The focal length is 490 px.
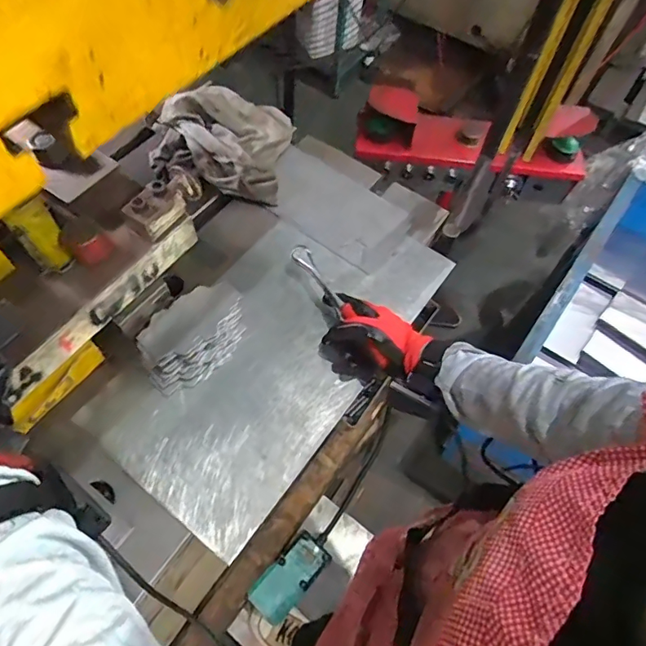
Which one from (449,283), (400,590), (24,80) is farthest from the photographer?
(449,283)

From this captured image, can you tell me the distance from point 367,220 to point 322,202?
0.254 feet

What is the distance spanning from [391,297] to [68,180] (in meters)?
0.441

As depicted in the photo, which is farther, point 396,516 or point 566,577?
point 396,516

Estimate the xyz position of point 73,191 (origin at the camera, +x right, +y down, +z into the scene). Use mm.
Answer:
(-298, -157, 578)

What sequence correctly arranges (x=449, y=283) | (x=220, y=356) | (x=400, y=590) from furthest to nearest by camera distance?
(x=449, y=283), (x=220, y=356), (x=400, y=590)

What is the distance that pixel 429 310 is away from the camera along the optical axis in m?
0.956

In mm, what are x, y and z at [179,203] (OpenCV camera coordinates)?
(-168, -140, 568)

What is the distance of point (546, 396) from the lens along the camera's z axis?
17.66 inches

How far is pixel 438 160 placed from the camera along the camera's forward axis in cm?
124.6

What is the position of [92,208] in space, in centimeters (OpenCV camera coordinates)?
(-28.3, -14.1, 59.5)

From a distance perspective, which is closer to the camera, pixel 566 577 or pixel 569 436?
pixel 566 577

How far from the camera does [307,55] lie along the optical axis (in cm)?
223.6

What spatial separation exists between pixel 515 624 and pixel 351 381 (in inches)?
16.29

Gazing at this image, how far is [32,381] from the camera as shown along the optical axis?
517mm

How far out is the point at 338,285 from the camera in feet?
2.358

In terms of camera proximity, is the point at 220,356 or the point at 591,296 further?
the point at 591,296

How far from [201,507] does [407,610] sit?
0.807 ft

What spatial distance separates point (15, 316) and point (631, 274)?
1647 mm

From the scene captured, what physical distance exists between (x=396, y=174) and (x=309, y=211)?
2.125ft

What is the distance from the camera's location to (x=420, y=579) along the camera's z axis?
44.9 centimetres

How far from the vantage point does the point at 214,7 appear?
28.1cm

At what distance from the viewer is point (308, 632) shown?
1150 millimetres
